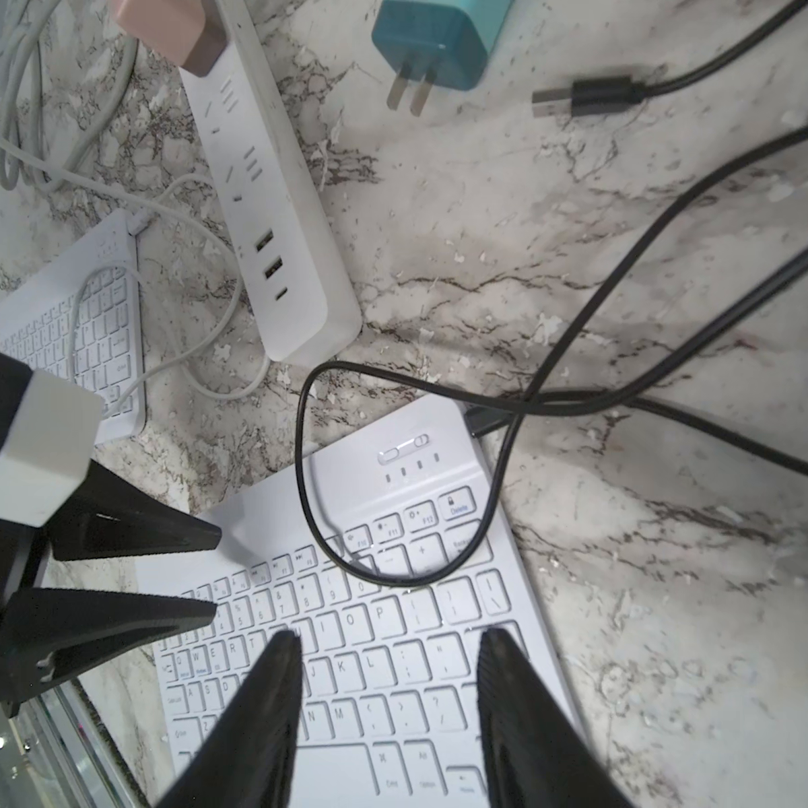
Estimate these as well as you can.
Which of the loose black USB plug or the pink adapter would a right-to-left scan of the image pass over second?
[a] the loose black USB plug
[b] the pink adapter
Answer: b
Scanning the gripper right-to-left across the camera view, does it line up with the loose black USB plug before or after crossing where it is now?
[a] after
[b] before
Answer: b
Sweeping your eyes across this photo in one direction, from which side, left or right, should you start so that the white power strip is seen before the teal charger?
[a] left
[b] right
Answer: a
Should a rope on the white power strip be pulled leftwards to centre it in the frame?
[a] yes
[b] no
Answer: b
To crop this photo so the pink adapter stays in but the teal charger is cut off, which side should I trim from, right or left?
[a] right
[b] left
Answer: a
